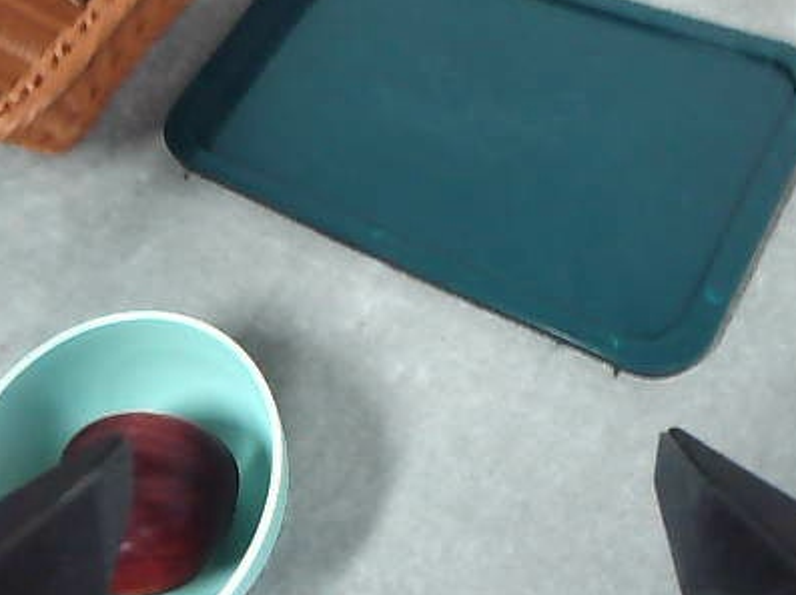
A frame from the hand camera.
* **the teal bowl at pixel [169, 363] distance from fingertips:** 25.2 centimeters
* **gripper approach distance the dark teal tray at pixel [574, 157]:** 26.8 centimeters
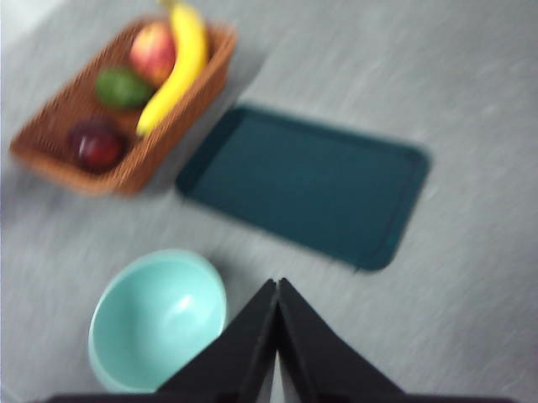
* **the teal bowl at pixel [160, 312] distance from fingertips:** 29.4 centimeters
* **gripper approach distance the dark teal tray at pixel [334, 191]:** 28.7 centimeters
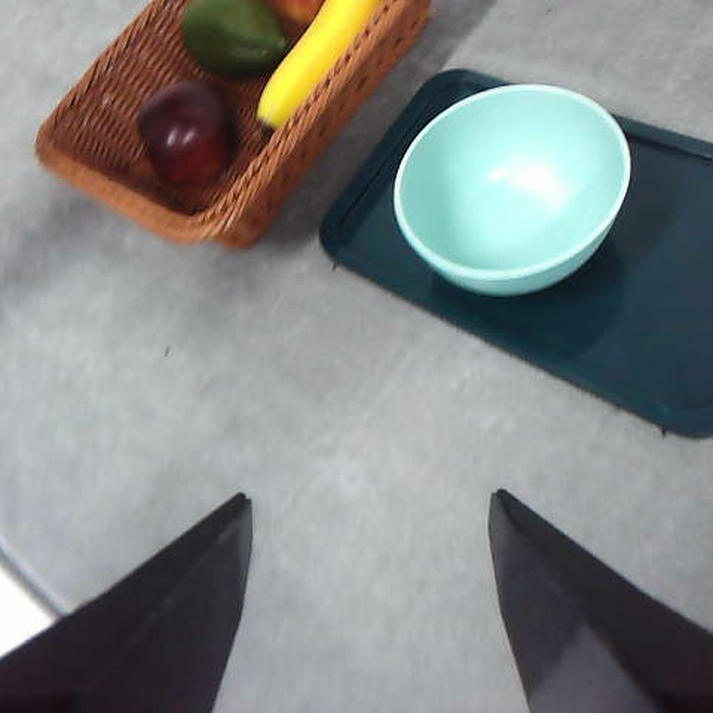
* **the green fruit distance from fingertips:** 43.7 centimeters
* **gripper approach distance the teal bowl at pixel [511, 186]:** 30.6 centimeters
